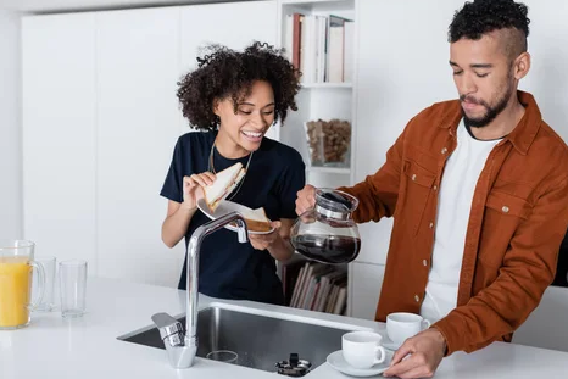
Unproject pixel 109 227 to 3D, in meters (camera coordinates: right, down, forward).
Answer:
(-0.93, 0.20, 3.84)

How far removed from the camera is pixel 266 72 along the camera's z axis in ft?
7.53

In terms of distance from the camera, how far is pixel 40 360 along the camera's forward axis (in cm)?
162

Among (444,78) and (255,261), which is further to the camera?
(444,78)

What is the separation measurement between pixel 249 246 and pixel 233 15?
1.48 meters

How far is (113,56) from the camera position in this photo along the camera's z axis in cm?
373

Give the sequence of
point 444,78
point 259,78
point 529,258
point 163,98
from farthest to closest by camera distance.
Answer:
point 163,98 > point 444,78 > point 259,78 > point 529,258

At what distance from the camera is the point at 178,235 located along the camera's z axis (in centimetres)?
221

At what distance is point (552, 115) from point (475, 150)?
759 mm

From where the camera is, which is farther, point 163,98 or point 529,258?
point 163,98

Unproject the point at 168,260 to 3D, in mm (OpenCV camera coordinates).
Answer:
(-579, 356, 3627)

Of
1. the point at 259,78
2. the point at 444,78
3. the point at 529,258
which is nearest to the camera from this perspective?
the point at 529,258

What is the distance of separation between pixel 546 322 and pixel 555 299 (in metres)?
0.10

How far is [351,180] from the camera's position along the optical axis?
122 inches

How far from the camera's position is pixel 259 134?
7.06 ft

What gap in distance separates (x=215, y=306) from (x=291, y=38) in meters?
1.54

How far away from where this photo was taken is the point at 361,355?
150 centimetres

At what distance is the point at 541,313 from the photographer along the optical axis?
8.99 ft

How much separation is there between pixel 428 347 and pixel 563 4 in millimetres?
1687

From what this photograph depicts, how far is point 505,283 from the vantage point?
1.75m

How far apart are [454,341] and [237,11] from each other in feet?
7.23

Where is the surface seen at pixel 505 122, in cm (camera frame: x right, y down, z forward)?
(63, -19, 201)

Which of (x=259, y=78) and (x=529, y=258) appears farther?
(x=259, y=78)
